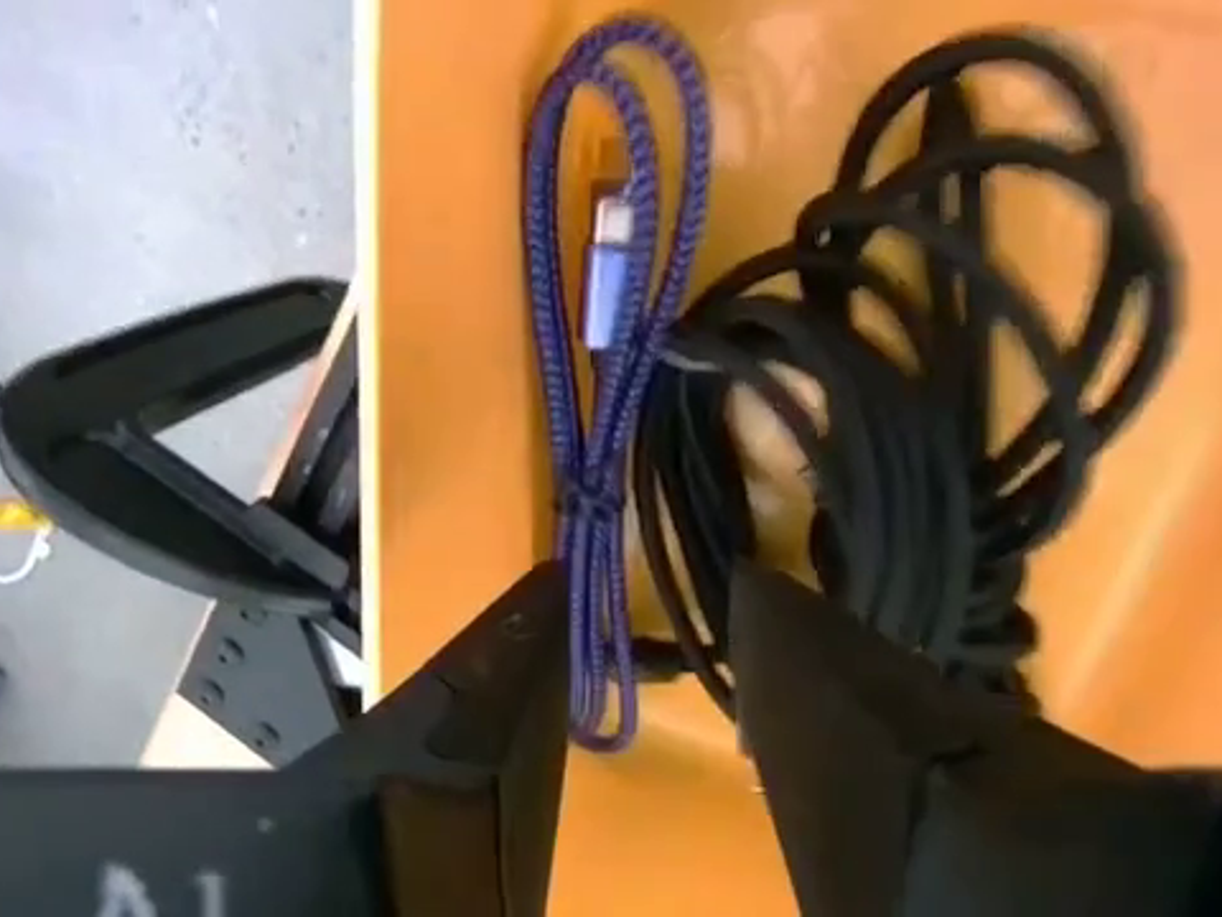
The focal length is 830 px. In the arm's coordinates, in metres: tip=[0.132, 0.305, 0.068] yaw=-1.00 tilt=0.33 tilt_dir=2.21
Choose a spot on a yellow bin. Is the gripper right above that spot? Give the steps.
Yellow bin: at (1210, 584)
Going straight down, the gripper lands at: (720, 481)
Gap right in the image ~ 0.087 m
Gap up in the image ~ -0.017 m
Image right, in the arm's axes = (cos(yaw), sin(yaw)) = (cos(-1.00), sin(-1.00)) = (0.540, -0.841)
Image up, in the arm's axes = (-sin(yaw), cos(yaw)) = (0.841, 0.540)
Move = gap right * image right + gap up * image up = 0.087 * (0.540, -0.841) + (-0.017) * (0.841, 0.540) = (0.033, -0.082) m
Target = tip + move = (0.132, 0.305) + (0.033, -0.082) = (0.165, 0.223) m
Distance to move = sqrt(0.033**2 + (-0.082)**2) = 0.088 m
Lined up (within 0.02 m)? 0.088 >= 0.02, so no
